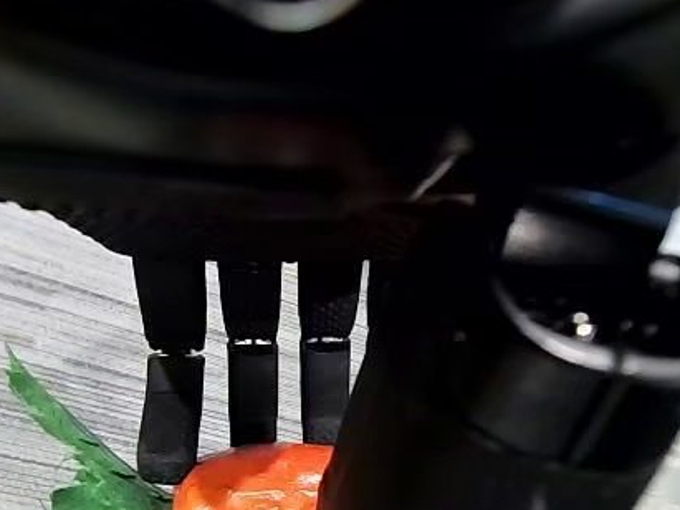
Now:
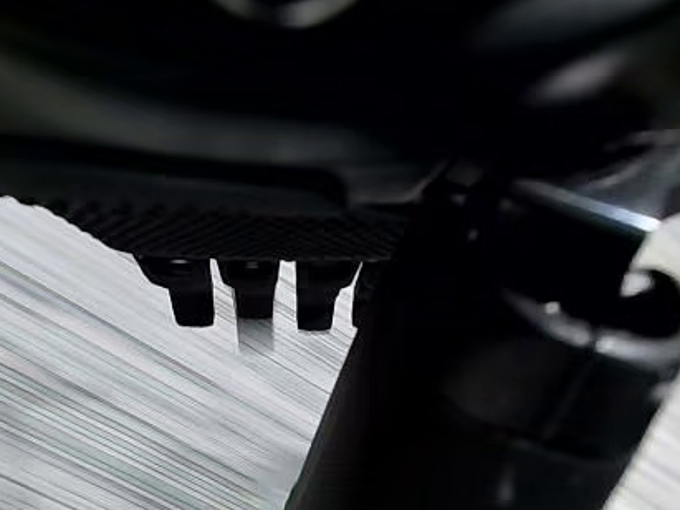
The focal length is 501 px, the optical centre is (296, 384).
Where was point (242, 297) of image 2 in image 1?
on the gripper
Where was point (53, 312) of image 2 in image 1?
[43, 297]
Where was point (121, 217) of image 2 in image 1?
on the gripper
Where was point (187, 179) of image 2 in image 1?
on the gripper
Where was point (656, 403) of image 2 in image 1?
on the gripper
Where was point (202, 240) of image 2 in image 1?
on the gripper
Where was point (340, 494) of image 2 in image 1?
on the gripper
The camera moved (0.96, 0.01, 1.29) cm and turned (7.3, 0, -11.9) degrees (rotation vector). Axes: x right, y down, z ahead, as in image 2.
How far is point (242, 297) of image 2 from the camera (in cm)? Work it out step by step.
Match in image 1: it moves with the camera, so can't triangulate
Estimated depth: about 15.9 cm
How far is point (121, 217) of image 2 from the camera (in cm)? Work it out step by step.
Match in image 1: it moves with the camera, so can't triangulate
Estimated depth: about 7.9 cm
